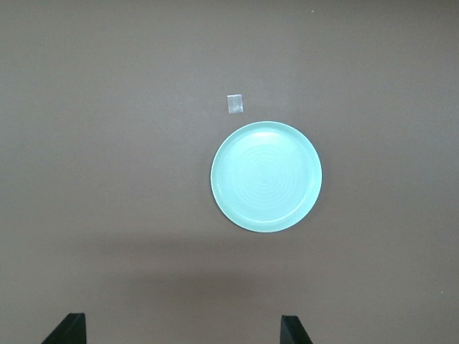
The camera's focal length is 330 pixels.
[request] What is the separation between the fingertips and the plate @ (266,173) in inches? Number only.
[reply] 16.6
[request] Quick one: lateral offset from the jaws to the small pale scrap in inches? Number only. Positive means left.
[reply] -2.2
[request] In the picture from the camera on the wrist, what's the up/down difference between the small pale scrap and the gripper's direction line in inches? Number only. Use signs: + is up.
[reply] +7.5
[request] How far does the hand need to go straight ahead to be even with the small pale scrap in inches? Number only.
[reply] 15.8
